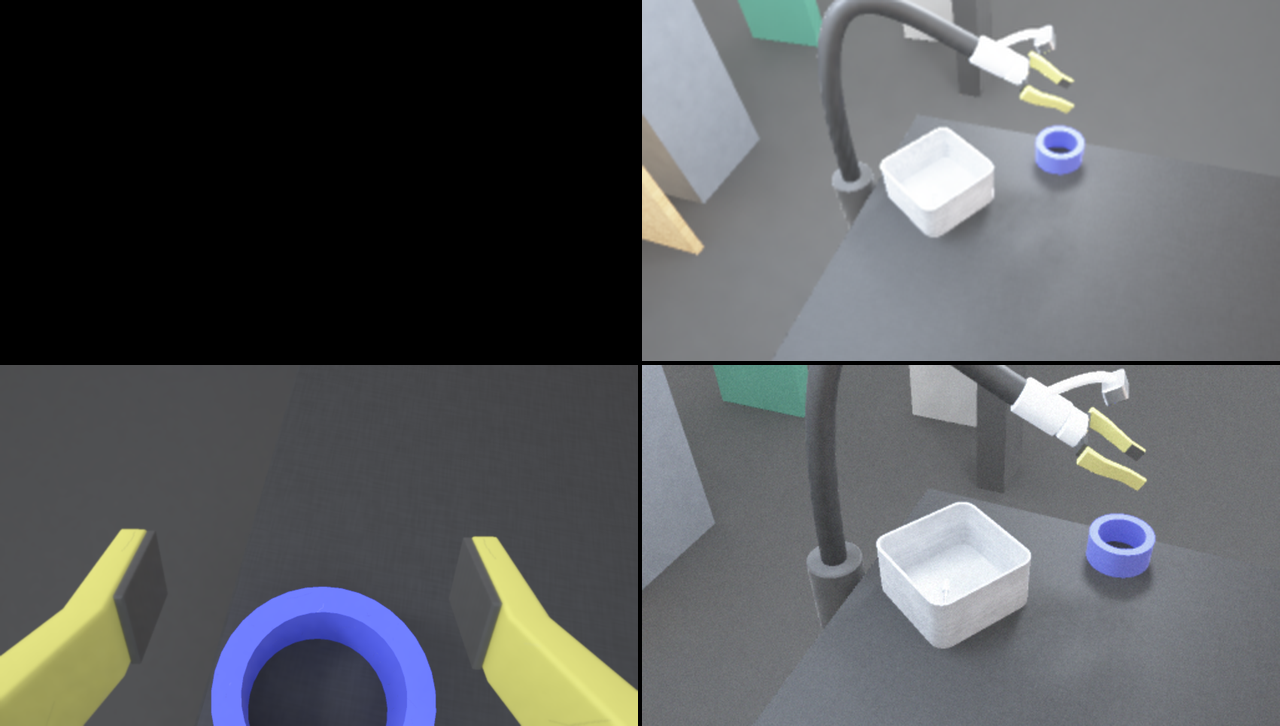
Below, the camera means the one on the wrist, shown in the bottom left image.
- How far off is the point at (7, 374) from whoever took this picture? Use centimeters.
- Estimated at 136 centimeters.
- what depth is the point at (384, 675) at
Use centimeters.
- 26 centimeters.
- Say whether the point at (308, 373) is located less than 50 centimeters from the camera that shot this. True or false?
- true
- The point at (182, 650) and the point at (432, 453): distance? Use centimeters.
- The distance is about 85 centimeters.
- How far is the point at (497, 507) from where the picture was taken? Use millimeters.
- Somewhere near 332 millimeters.
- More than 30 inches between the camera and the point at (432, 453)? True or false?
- false
